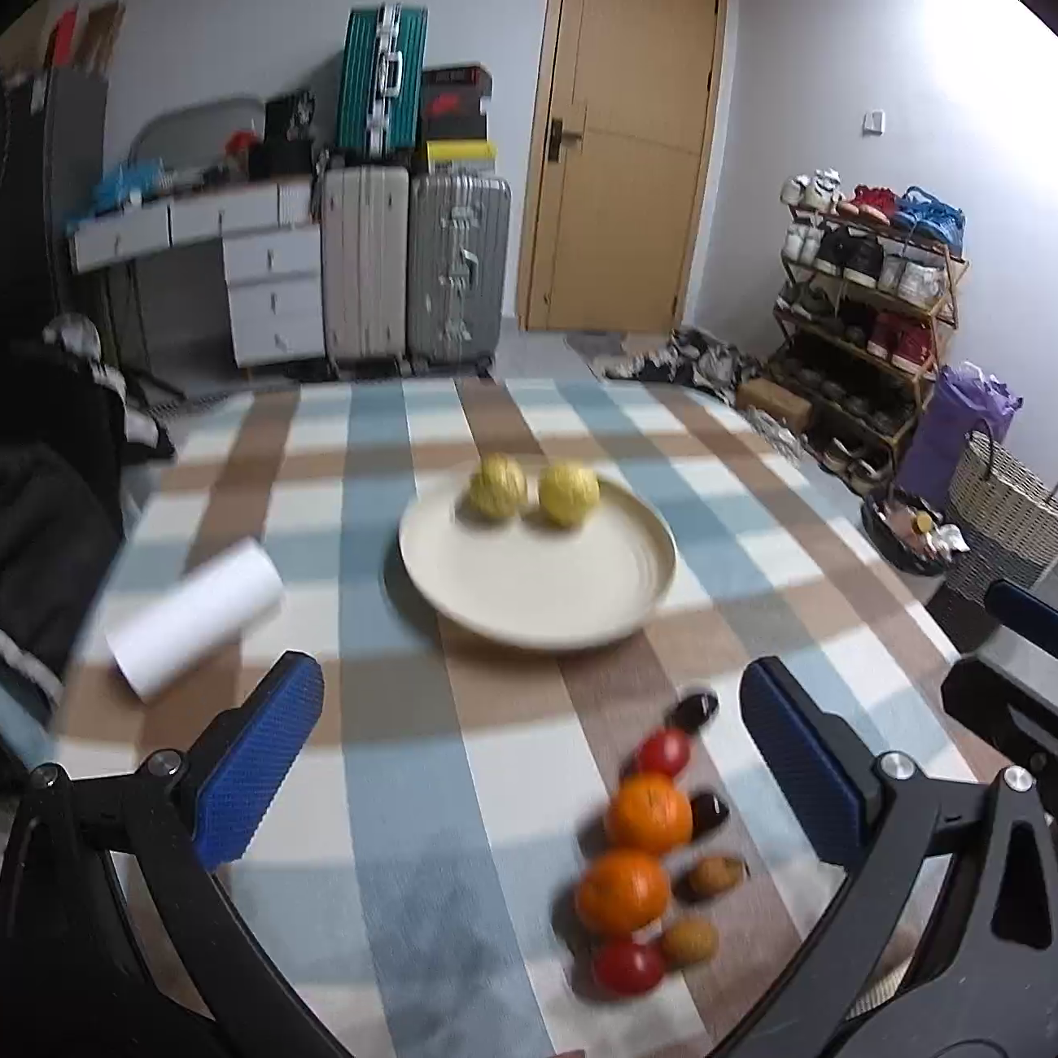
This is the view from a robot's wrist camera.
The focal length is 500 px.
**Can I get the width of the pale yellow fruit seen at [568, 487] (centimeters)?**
I'd put it at 5.5 cm.

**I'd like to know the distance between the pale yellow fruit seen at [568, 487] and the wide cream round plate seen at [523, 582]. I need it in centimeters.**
They're about 9.5 cm apart.

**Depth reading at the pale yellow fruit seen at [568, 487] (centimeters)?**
Maybe 43.8 cm.

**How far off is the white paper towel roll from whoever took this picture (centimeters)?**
Somewhere near 31.0 cm.

